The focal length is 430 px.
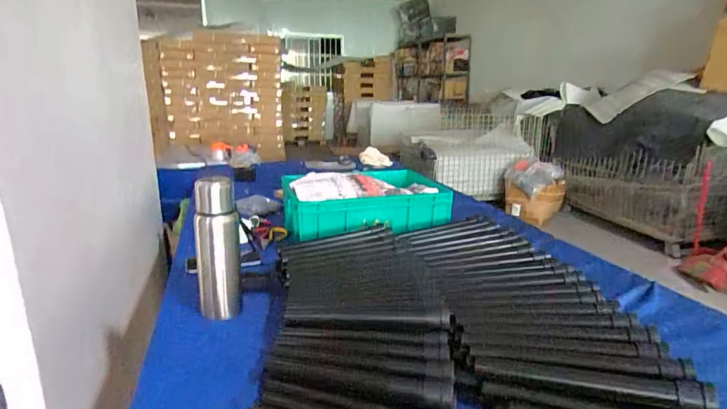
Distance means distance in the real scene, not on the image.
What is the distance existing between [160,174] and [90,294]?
769 mm

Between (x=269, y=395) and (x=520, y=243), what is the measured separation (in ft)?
1.886

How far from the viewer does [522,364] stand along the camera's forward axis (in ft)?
1.771

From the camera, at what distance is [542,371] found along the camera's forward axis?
521mm

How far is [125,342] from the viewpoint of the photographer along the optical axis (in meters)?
1.443

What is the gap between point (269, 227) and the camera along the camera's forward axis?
119.3 centimetres

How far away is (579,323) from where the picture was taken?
60.4cm

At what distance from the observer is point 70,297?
3.742 feet

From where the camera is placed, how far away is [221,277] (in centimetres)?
75.4

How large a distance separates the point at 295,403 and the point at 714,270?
2.576 meters

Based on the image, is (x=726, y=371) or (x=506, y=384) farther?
(x=726, y=371)

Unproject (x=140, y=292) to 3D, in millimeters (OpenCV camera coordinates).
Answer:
(-848, 336, 1634)

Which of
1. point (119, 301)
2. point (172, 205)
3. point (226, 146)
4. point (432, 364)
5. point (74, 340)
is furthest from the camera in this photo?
point (226, 146)

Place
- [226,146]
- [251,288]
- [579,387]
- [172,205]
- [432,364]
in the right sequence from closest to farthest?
[579,387] → [432,364] → [251,288] → [172,205] → [226,146]

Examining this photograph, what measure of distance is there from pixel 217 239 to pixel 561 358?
55.0 centimetres

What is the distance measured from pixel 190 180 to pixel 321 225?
111.8 centimetres

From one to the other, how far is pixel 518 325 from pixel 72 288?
113.0 cm

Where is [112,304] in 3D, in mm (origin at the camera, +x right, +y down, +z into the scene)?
(-846, 336, 1445)

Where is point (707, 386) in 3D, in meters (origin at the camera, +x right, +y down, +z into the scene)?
(0.362, 0.191, 0.452)

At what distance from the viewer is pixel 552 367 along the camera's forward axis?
52.3cm

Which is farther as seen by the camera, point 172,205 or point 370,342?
point 172,205

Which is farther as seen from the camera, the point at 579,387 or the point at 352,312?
the point at 352,312

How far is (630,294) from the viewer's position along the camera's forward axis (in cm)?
84.3
